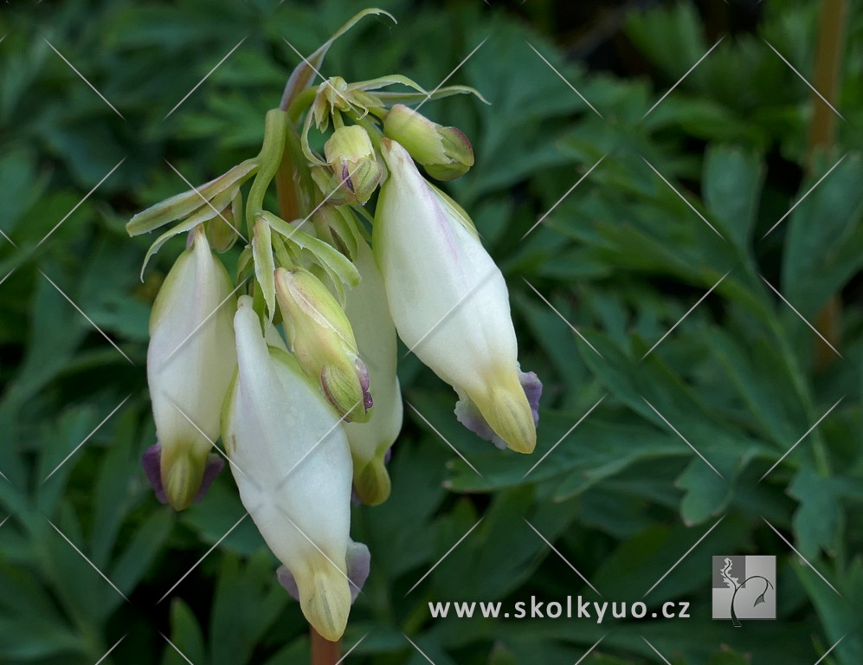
Check: the white flower petal pair located at (293, 473) nearer than 6 inches to camera?
a) No b) Yes
b) Yes
Which lies at a shorter distance from the camera: the green and white bud located at (189, 366) or the point at (518, 469)?
a) the point at (518, 469) b) the green and white bud located at (189, 366)
b) the green and white bud located at (189, 366)
distance camera the point at (258, 440)
Round it.
3 inches
What's the distance to the point at (552, 519) from the camera position?
a) 9 inches b) 5 inches c) 24 inches d) 14 inches
b) 5 inches
Does the pointed green bud located at (324, 342) sit beyond the 2 inches mark from the camera?
a) No b) Yes
b) Yes
